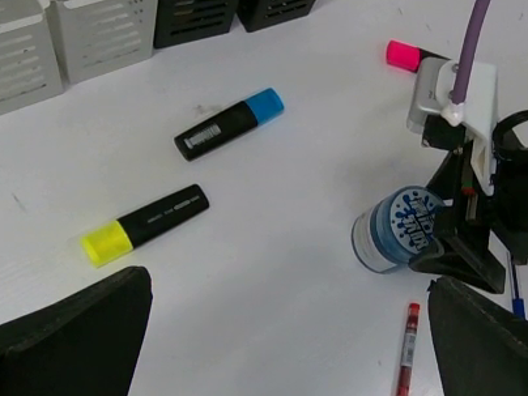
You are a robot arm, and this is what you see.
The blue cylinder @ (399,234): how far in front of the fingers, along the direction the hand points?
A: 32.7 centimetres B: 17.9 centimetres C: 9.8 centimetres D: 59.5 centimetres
B
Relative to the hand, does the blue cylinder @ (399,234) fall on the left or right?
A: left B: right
B
